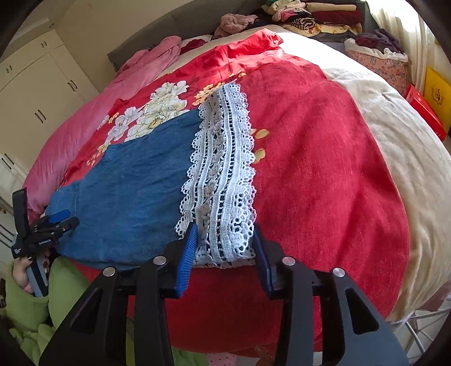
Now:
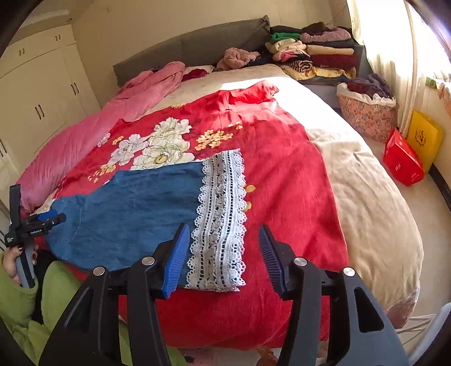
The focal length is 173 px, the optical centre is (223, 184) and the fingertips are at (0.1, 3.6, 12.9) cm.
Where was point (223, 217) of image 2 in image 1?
[223, 160]
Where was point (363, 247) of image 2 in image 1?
[422, 207]
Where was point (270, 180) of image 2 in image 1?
[288, 119]
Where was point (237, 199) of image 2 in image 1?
[240, 135]
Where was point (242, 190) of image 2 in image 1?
[246, 123]
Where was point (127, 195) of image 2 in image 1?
[118, 168]
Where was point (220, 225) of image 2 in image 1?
[219, 170]
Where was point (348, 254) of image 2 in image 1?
[407, 217]
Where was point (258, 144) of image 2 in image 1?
[266, 85]
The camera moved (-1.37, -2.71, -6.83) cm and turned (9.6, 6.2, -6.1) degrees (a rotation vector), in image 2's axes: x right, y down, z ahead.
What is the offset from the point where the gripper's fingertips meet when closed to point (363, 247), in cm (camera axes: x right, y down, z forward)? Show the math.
Same point in image 1: (422, 207)
Lens distortion: too large to triangulate
Depth ~ 15.0 cm
Right of the camera ~ 17.1 cm
Down from the camera ~ 7.7 cm
From the fingertips = (right, down, depth) - fingertips = (17.1, 7.7, 15.0) - (0.1, 3.6, 12.9) = (17.0, 4.1, 2.1) cm
Between the fingers? no
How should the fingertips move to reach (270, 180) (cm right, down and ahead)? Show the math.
Same point in image 1: (288, 119)
Lens distortion: too large to triangulate
Depth ~ 24.7 cm
Right of the camera ~ 6.9 cm
Down from the camera ~ -0.6 cm
From the fingertips = (right, down, depth) - fingertips = (6.9, -0.6, 24.7) - (0.1, 3.6, 12.9) = (6.8, -4.2, 11.8) cm
Between the fingers? no
